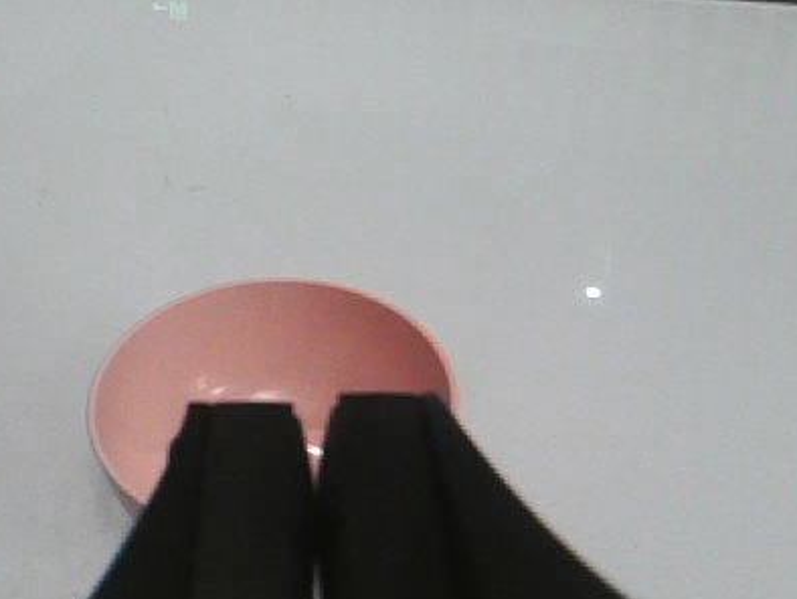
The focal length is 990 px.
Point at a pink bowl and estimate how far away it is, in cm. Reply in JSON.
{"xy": [282, 340], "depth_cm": 42.2}
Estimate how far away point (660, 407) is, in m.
0.44
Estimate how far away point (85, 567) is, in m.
0.37
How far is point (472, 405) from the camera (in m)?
0.44
